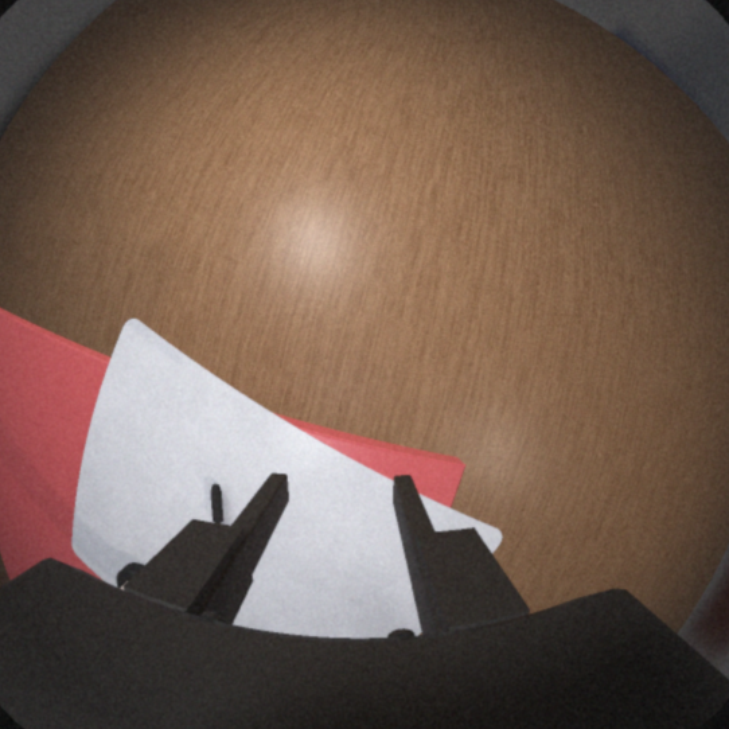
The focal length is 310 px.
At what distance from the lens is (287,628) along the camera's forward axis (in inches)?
9.46

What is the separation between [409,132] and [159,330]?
1337mm

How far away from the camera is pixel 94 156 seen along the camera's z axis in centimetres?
102.2

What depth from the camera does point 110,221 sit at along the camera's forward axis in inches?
40.82

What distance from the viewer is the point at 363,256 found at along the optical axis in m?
1.072

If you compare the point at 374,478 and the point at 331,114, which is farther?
the point at 331,114

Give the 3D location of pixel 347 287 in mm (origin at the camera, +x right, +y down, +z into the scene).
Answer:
(-59, -273, 1071)

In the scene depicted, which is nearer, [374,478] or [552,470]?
[374,478]

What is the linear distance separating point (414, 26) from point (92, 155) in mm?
2106

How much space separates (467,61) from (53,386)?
7.024 feet

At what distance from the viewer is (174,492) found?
23.6 centimetres

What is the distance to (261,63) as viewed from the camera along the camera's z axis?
104.5 cm

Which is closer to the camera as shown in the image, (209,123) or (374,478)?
(374,478)

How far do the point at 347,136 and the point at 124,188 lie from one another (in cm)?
112.5

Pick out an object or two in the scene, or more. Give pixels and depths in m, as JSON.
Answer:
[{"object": "plug", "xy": [217, 503], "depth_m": 0.228}]

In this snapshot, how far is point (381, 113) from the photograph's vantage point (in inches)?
41.99

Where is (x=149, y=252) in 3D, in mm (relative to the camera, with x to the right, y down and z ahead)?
(-918, -479, 1047)

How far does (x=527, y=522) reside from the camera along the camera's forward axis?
1.101m
